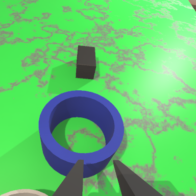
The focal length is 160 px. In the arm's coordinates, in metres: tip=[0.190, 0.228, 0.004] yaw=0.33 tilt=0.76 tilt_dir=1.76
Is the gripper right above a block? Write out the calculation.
Block: pixel (86, 62)
Spot straight below the gripper: (87, 183)
Offset right in the image ≈ -0.007 m
Offset up in the image ≈ 0.185 m
Image right, in the arm's axes = (cos(yaw), sin(yaw)) = (cos(0.33), sin(0.33)) = (0.946, 0.324)
Image up, in the arm's axes = (-sin(yaw), cos(yaw)) = (-0.324, 0.946)
Move = offset right × image right + offset up × image up = -0.007 × (0.946, 0.324) + 0.185 × (-0.324, 0.946) = (-0.067, 0.173) m
Goal = tip + move = (0.190, 0.228) + (-0.067, 0.173) = (0.123, 0.401) m
Distance to move = √((-0.067)² + 0.173²) = 0.186 m
Lined up (within 0.02 m)? 0.186 ≥ 0.02, so no
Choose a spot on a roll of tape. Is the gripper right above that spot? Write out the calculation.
Roll of tape: pixel (84, 109)
Spot straight below the gripper: (87, 183)
Offset right in the image ≈ -0.006 m
Offset up in the image ≈ 0.091 m
Image right, in the arm's axes = (cos(yaw), sin(yaw)) = (cos(0.33), sin(0.33)) = (0.946, 0.324)
Image up, in the arm's axes = (-sin(yaw), cos(yaw)) = (-0.324, 0.946)
Move = offset right × image right + offset up × image up = -0.006 × (0.946, 0.324) + 0.091 × (-0.324, 0.946) = (-0.035, 0.084) m
Goal = tip + move = (0.190, 0.228) + (-0.035, 0.084) = (0.155, 0.312) m
Distance to move = √((-0.035)² + 0.084²) = 0.091 m
Lined up (within 0.02 m)? 0.091 ≥ 0.02, so no
